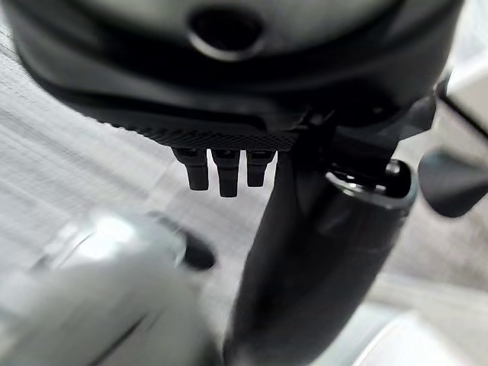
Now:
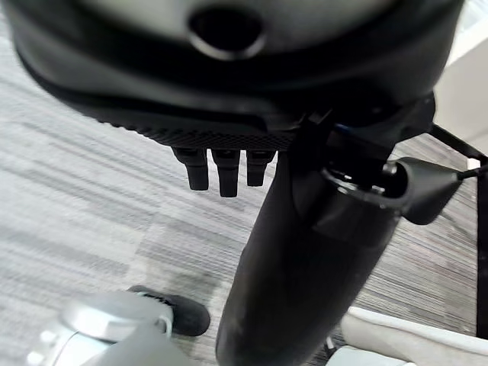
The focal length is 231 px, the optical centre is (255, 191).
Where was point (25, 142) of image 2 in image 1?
hidden
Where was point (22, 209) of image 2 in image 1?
[65, 118]
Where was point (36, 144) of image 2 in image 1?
hidden
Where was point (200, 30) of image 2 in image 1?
on the gripper
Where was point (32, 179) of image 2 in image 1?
hidden
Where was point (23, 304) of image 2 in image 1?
[56, 203]
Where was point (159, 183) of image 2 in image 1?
hidden
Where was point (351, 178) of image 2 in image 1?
on the gripper
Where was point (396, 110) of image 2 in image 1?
on the gripper
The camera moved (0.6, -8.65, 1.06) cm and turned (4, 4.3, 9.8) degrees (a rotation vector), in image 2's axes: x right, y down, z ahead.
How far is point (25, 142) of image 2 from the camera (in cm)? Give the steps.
Match in image 1: hidden, so can't triangulate
Depth ≈ 49.9 cm
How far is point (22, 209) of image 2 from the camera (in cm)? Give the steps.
Match in image 1: (65, 118)
Lens distortion: small
Corrected for the turn = (65, 118) rotated by (-4, -4.3, -9.8) degrees = (28, 167)
Disparity in y = 167 − 209 = -42 px
Pixels from centre = 167 − 191 = -24 px
Depth = (focal length × move down − pixels from centre × move ahead) / disparity = (231 × (-8.65) − (-24) × 1.06) / (-42) = (-1998.15 − (-25.44)) / (-42) = -1972.71 / (-42) = 47.0 cm
